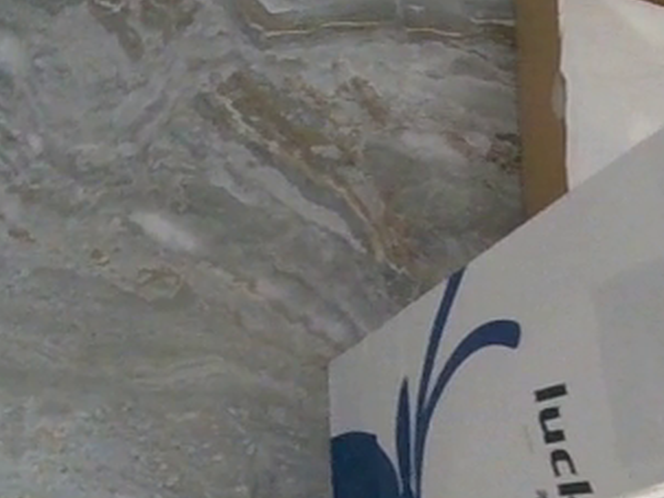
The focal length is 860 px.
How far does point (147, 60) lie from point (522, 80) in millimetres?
213

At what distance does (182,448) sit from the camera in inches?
15.85

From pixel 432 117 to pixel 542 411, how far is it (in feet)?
0.990

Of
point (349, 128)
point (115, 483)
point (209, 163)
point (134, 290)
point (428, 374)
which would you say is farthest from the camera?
point (349, 128)

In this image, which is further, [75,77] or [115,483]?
[75,77]

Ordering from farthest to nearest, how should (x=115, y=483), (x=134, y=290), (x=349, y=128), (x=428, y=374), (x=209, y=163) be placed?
(x=349, y=128)
(x=209, y=163)
(x=134, y=290)
(x=115, y=483)
(x=428, y=374)

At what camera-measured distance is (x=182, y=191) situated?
0.441m

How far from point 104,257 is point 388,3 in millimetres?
224

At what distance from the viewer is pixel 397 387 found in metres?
0.334

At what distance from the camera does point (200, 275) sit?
1.410 feet

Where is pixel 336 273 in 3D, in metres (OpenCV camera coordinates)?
(0.003, 0.013, 0.451)

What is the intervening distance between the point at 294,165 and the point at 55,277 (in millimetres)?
131

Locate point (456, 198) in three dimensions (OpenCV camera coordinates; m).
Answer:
(0.071, -0.028, 0.486)

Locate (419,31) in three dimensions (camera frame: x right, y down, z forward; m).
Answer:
(0.053, -0.128, 0.514)

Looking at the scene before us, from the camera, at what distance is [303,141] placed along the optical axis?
469 mm

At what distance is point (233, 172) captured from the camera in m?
0.452

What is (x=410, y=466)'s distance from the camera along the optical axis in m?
0.315

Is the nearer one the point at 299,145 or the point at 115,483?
the point at 115,483

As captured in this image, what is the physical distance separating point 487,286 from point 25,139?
0.259 metres

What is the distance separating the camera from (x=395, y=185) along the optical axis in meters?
0.477

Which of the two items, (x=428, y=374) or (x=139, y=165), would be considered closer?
(x=428, y=374)

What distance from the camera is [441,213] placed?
48.0cm

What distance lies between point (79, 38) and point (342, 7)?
0.144 meters
